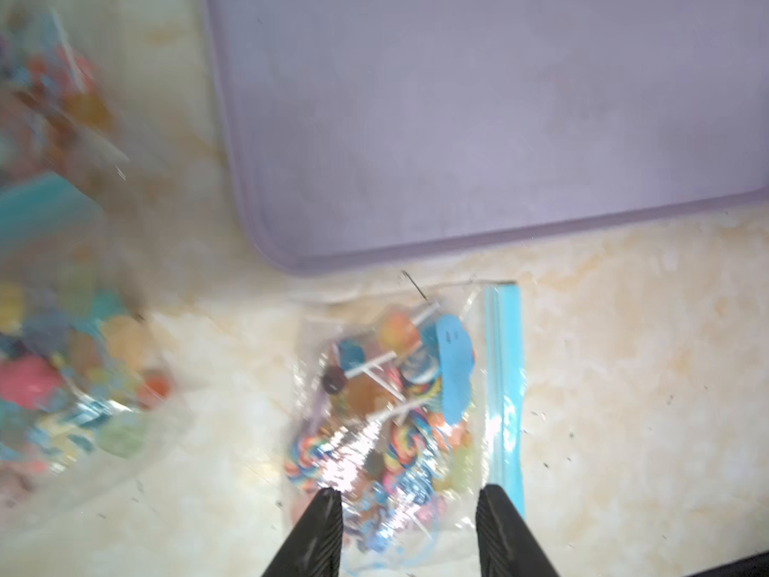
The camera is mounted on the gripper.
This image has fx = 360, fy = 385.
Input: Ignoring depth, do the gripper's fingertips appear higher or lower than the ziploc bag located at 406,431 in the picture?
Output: Lower.
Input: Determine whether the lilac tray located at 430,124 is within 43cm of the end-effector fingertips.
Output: Yep.
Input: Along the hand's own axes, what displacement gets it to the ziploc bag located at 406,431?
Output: Right by 0.2cm, down by 7.1cm, forward by 9.9cm.
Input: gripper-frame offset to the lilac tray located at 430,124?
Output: Right by 1.6cm, up by 8.2cm, forward by 16.8cm.
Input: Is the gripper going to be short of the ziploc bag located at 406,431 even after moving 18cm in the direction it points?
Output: Nope.
